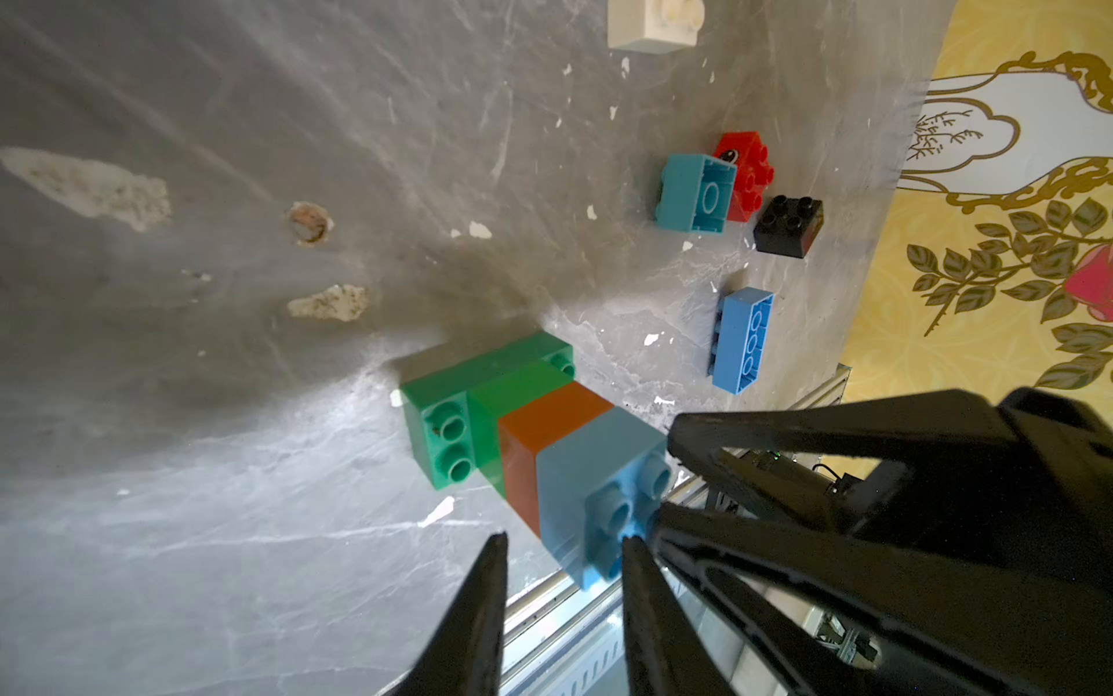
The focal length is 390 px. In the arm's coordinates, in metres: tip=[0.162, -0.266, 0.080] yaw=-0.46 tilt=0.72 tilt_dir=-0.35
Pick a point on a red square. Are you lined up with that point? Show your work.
Red square: pixel (749, 171)
Where the gripper would land if lowered straight down: (458, 449)
Offset right in the image ≈ 0.176 m
Offset up in the image ≈ 0.079 m
Image right, in the arm's axes = (cos(yaw), sin(yaw)) = (cos(-0.46), sin(-0.46)) = (0.896, -0.444)
Image up, in the arm's axes = (-sin(yaw), cos(yaw)) = (0.444, 0.896)
Move = offset right * image right + offset up * image up = 0.176 * (0.896, -0.444) + 0.079 * (0.444, 0.896) = (0.193, -0.007) m
New position = tip + move = (0.162, -0.266) + (0.193, -0.007) = (0.355, -0.273) m
Length of the move = sqrt(0.193^2 + (-0.007)^2) = 0.193 m
Lined up (within 0.02 m)? 0.193 >= 0.02, so no
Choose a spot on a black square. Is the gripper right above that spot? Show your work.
Black square: pixel (788, 226)
Where the gripper would land if lowered straight down: (458, 449)
Offset right in the image ≈ 0.238 m
Offset up in the image ≈ 0.047 m
Image right, in the arm's axes = (cos(yaw), sin(yaw)) = (cos(-0.46), sin(-0.46)) = (0.896, -0.444)
Image up, in the arm's axes = (-sin(yaw), cos(yaw)) = (0.444, 0.896)
Move = offset right * image right + offset up * image up = 0.238 * (0.896, -0.444) + 0.047 * (0.444, 0.896) = (0.234, -0.064) m
New position = tip + move = (0.162, -0.266) + (0.234, -0.064) = (0.396, -0.330) m
Length of the move = sqrt(0.234^2 + (-0.064)^2) = 0.243 m
Lined up (within 0.02 m)? 0.243 >= 0.02, so no
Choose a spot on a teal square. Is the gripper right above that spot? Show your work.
Teal square: pixel (695, 192)
Where the gripper would land if lowered straight down: (458, 449)
Offset right in the image ≈ 0.122 m
Offset up in the image ≈ 0.072 m
Image right, in the arm's axes = (cos(yaw), sin(yaw)) = (cos(-0.46), sin(-0.46)) = (0.896, -0.444)
Image up, in the arm's axes = (-sin(yaw), cos(yaw)) = (0.444, 0.896)
Move = offset right * image right + offset up * image up = 0.122 * (0.896, -0.444) + 0.072 * (0.444, 0.896) = (0.141, 0.010) m
New position = tip + move = (0.162, -0.266) + (0.141, 0.010) = (0.303, -0.256) m
Length of the move = sqrt(0.141^2 + 0.010^2) = 0.141 m
Lined up (within 0.02 m)? 0.141 >= 0.02, so no
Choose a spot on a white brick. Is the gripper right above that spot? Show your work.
White brick: pixel (654, 24)
Where the gripper would land if lowered straight down: (458, 449)
Offset right in the image ≈ 0.090 m
Offset up in the image ≈ 0.125 m
Image right, in the arm's axes = (cos(yaw), sin(yaw)) = (cos(-0.46), sin(-0.46)) = (0.896, -0.444)
Image up, in the arm's axes = (-sin(yaw), cos(yaw)) = (0.444, 0.896)
Move = offset right * image right + offset up * image up = 0.090 * (0.896, -0.444) + 0.125 * (0.444, 0.896) = (0.136, 0.072) m
New position = tip + move = (0.162, -0.266) + (0.136, 0.072) = (0.298, -0.194) m
Length of the move = sqrt(0.136^2 + 0.072^2) = 0.154 m
Lined up (within 0.02 m)? 0.154 >= 0.02, so no
